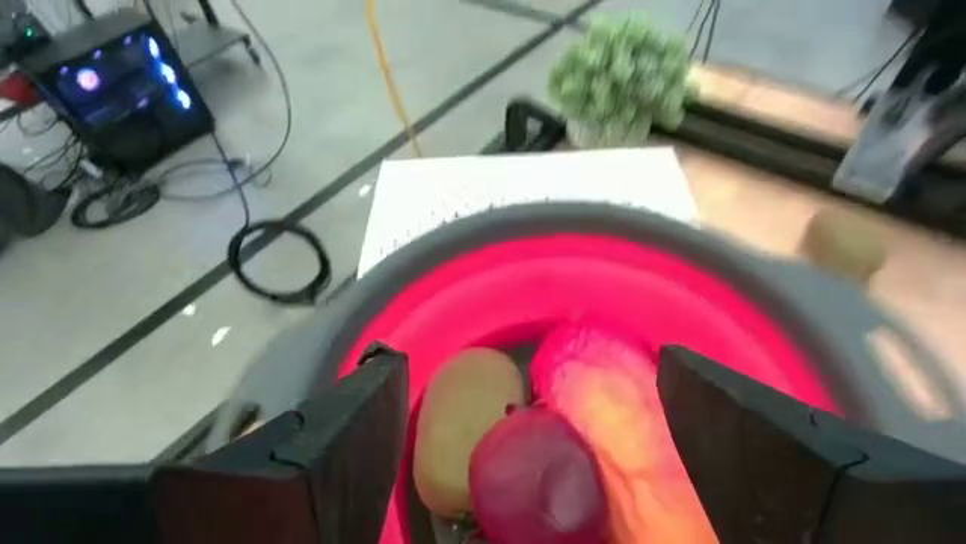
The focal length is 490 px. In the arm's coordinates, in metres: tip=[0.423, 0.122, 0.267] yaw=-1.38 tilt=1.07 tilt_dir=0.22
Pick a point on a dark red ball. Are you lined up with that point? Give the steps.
Dark red ball: at (538, 472)
Where the gripper would land if lowered straight down: (527, 449)
Error right in the picture ≈ 0.003 m
Error up in the picture ≈ -0.007 m
Picture right, in the arm's axes = (cos(yaw), sin(yaw)) = (cos(-1.38), sin(-1.38)) = (0.190, -0.982)
Picture up, in the arm's axes = (-sin(yaw), cos(yaw)) = (0.982, 0.190)
Move = error right * picture right + error up * picture up = 0.003 * (0.190, -0.982) + (-0.007) * (0.982, 0.190) = (-0.006, -0.004) m
New position = tip + move = (0.423, 0.122) + (-0.006, -0.004) = (0.417, 0.118) m
Distance to move = sqrt((-0.006)^2 + (-0.004)^2) = 0.007 m
Lined up (within 0.02 m)? 0.007 < 0.02, so yes
